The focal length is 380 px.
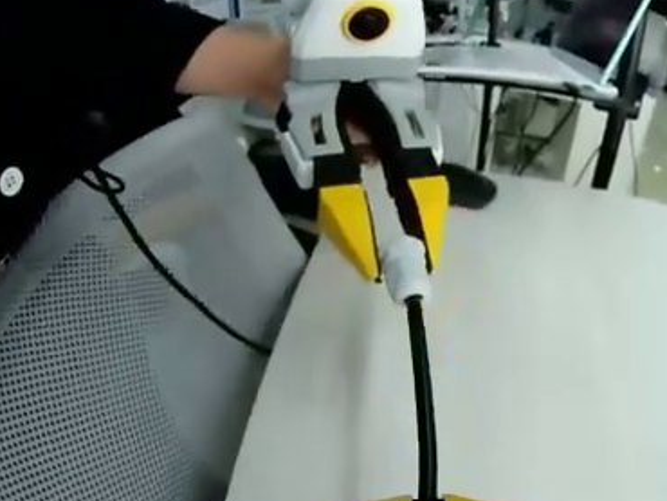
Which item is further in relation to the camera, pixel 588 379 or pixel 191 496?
pixel 588 379

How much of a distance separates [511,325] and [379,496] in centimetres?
16.9

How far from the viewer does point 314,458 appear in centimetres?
20.6

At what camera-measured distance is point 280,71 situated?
30.1cm

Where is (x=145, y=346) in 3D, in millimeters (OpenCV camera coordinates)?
(-117, 52, 208)

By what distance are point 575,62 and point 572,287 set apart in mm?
385

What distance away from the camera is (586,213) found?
40.2 centimetres

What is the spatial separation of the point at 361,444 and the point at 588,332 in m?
0.204

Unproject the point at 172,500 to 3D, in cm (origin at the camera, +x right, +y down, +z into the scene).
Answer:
(-10.5, 13.9, 17.8)

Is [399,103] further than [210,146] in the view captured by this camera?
No

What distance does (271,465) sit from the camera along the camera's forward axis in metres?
0.204

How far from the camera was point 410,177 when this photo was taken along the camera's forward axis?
0.190 m

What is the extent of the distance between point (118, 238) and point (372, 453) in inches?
8.01

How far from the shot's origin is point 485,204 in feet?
1.330

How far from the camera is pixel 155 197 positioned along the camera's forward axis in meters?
0.242

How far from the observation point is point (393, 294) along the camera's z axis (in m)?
0.159

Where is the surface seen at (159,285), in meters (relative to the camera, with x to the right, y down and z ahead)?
(-0.113, 0.018, 0.229)

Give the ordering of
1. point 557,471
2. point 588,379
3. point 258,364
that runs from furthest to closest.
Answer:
point 258,364 → point 588,379 → point 557,471

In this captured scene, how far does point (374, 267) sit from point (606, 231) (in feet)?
1.188

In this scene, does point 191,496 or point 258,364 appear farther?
point 258,364

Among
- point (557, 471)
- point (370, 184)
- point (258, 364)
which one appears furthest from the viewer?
point (370, 184)

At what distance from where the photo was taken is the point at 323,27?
184 mm

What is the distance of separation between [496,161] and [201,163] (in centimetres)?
214.4
